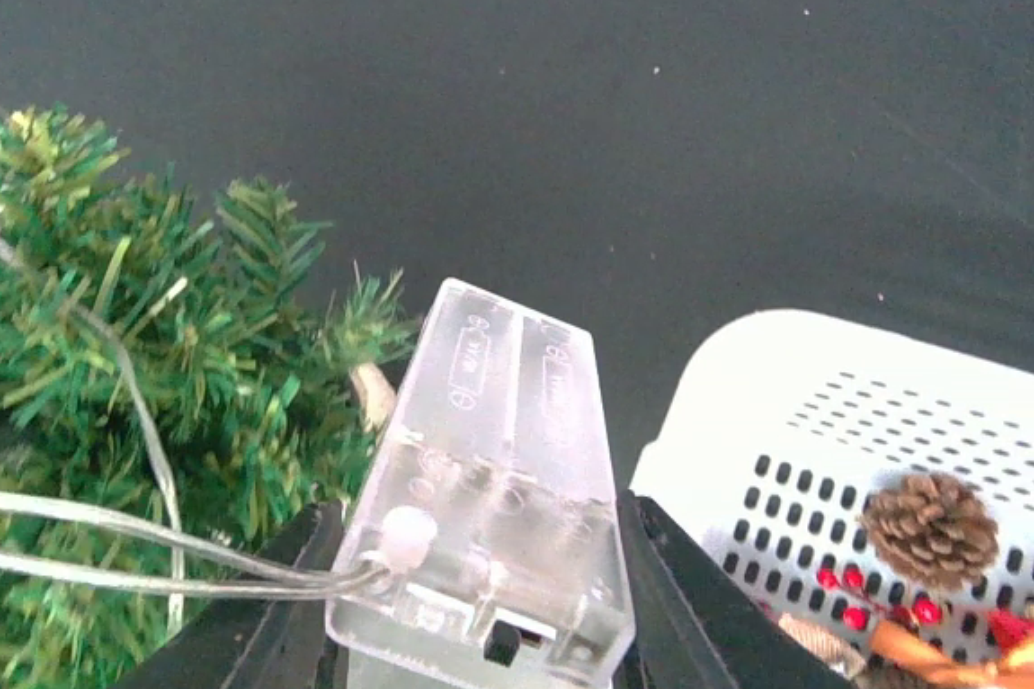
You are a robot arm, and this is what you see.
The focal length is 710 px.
**is the pine cone at (927, 526) thinner than 0.02 m across
Yes or no?**
No

**How far does the camera sit from the pine cone at (927, 526), in m?**
About 0.278 m

